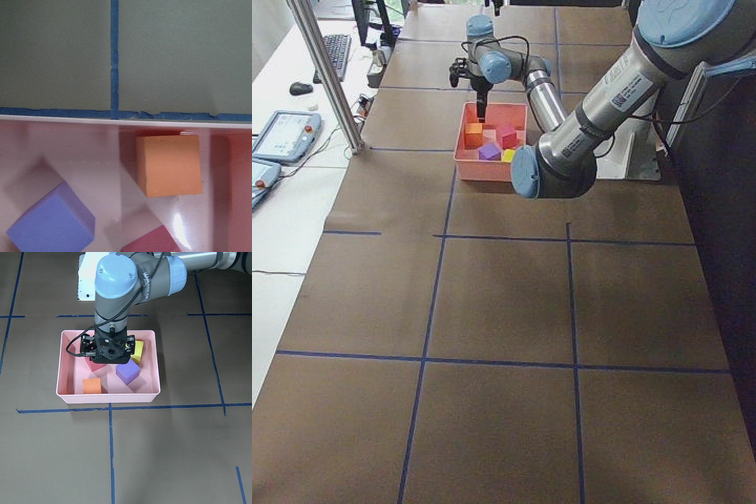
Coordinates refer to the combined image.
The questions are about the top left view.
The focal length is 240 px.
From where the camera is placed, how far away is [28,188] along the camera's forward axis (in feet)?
0.974

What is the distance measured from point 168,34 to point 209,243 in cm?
27.9

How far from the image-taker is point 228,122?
0.326m

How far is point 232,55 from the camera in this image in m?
0.329

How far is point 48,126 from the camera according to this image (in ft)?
0.975

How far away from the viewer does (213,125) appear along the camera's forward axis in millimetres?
218

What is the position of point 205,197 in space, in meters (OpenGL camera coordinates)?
(0.103, -0.094, -0.317)

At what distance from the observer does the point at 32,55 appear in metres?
0.303

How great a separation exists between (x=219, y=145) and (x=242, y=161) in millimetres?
35

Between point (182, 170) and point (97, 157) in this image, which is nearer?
point (182, 170)

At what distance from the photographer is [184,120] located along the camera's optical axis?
32.1 cm

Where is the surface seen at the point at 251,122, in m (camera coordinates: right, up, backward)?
(0.171, 0.004, -0.329)

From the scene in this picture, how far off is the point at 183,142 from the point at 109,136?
0.101 meters

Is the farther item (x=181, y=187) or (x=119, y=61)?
(x=119, y=61)

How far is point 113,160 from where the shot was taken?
308 mm

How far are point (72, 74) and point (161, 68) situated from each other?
11.5 cm

